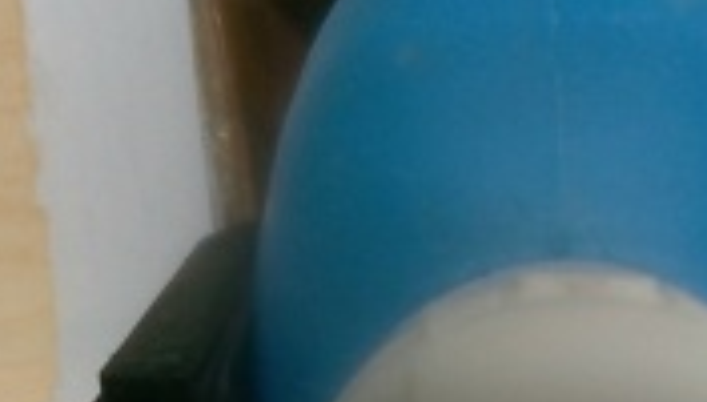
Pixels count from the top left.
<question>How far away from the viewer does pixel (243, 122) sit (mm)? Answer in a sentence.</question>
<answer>The distance between the lens and pixel (243, 122) is 146 millimeters.</answer>
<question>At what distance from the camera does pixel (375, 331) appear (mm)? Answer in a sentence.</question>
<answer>Relative to the camera, pixel (375, 331) sits at a depth of 68 millimeters.</answer>
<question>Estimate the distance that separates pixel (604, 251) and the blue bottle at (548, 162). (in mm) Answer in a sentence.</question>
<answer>Pixel (604, 251) and the blue bottle at (548, 162) are 8 millimeters apart.</answer>
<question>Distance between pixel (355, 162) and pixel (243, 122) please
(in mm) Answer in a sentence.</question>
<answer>Pixel (355, 162) and pixel (243, 122) sit about 75 millimeters from each other.</answer>
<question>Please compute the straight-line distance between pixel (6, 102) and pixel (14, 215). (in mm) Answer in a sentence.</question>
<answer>A straight line from pixel (6, 102) to pixel (14, 215) would be 43 millimeters long.</answer>
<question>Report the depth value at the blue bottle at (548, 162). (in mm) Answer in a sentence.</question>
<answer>The camera is separated from the blue bottle at (548, 162) by 66 millimeters.</answer>
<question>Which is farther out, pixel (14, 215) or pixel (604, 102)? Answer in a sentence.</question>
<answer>Between pixel (14, 215) and pixel (604, 102), the more distant from the lens is pixel (14, 215).</answer>
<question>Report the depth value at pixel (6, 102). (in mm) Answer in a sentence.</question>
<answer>The image puts pixel (6, 102) at a depth of 350 millimeters.</answer>
